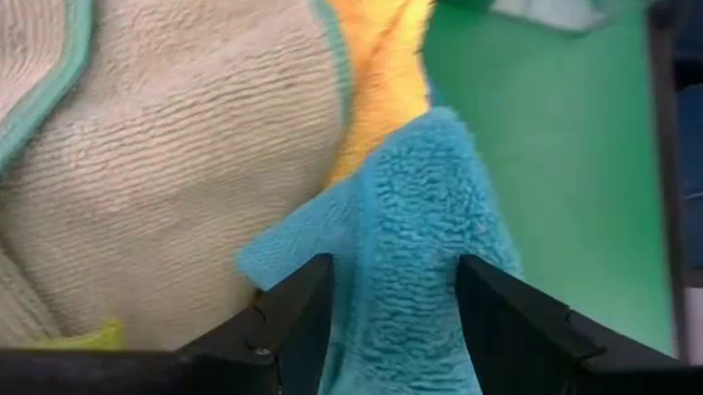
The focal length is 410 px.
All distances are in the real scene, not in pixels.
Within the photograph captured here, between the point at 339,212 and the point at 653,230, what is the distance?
0.217m

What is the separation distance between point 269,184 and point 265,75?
0.033 m

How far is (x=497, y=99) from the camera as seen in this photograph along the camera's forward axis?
0.206 metres

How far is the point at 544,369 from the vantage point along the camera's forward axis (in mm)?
62

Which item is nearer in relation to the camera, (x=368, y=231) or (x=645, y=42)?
(x=368, y=231)

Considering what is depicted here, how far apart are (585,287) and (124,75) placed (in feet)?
0.760

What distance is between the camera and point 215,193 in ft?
0.395

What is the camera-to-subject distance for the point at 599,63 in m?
0.228

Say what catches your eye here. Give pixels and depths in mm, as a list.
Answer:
- teal towel (424, 212): 106 mm

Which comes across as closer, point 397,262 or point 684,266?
point 397,262

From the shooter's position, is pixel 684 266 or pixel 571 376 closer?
pixel 571 376

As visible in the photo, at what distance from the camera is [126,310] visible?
12.1cm

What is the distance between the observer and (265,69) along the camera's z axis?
0.405 feet

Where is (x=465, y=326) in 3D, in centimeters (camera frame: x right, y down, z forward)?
(2.7, 3.0, 9.5)

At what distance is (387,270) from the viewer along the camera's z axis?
0.347 feet

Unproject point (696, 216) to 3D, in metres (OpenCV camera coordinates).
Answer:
(0.322, 0.018, 0.379)

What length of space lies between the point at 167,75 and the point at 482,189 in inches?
3.81

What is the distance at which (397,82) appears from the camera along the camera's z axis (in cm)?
14.0
